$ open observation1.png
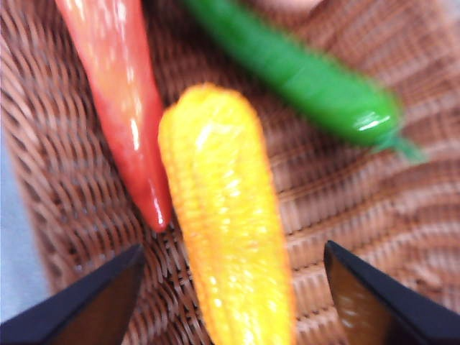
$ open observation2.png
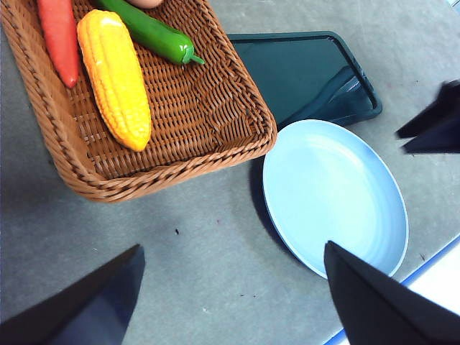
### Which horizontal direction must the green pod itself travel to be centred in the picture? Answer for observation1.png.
left

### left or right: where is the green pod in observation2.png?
left

